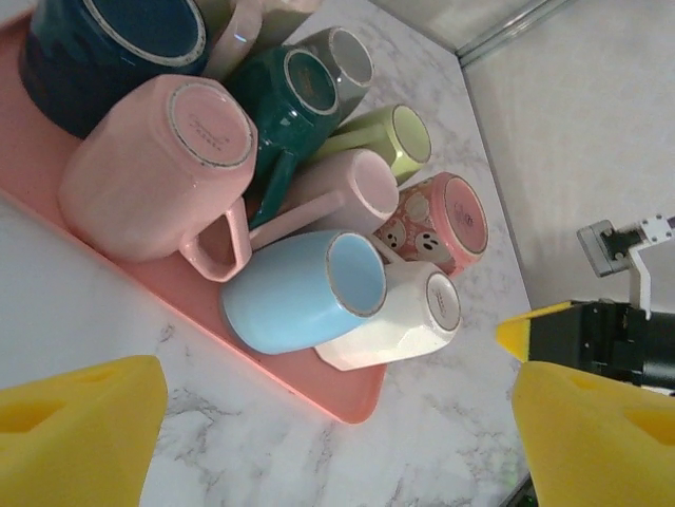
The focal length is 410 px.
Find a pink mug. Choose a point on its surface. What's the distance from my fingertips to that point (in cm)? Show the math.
Where the fingertips would meet: at (340, 380), depth ≈ 9.5 cm
Pink mug: at (158, 174), depth ≈ 19.3 cm
Ahead = object depth − fingertip depth = 19.3 − 9.5 = 9.8 cm
Right of the fingertips ≈ -8.4 cm
Down from the fingertips ≈ -6.6 cm
Distance = √(ahead² + right² + down²) = √(9.8² + (-8.4)² + (-6.6)²) = 14.5 cm
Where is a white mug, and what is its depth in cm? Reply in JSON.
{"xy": [394, 322], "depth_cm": 29.7}
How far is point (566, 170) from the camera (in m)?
0.745
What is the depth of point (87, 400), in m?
0.070
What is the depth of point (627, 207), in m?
0.684
